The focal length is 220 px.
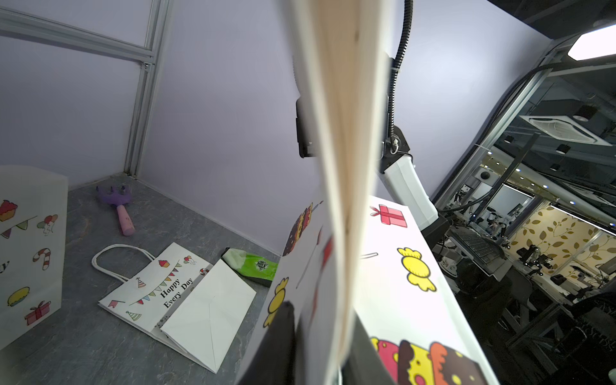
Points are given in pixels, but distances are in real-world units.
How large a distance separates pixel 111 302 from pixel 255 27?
0.730 metres

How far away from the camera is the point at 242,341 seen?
50.8 centimetres

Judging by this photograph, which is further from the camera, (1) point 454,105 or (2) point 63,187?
(1) point 454,105

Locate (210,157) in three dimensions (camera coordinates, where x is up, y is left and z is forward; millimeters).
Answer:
(106, 348, 751)

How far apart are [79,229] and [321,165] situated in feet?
2.445

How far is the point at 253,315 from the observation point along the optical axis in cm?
57.3

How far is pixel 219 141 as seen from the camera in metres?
0.733

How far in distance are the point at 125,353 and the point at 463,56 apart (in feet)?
3.331

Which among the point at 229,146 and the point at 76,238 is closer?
the point at 76,238

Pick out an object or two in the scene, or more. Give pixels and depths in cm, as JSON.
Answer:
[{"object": "purple toy rake", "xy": [119, 206], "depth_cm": 61.8}]

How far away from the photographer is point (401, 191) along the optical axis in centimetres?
37.6

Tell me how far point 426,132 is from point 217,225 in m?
0.760

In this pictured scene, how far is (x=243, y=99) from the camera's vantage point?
690 millimetres

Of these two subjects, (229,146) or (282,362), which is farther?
(229,146)

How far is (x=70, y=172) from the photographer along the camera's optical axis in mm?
606

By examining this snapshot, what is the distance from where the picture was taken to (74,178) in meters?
0.626

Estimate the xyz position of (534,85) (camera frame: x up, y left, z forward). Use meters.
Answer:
(0.264, -0.603, 0.581)

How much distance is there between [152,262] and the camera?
1.809ft
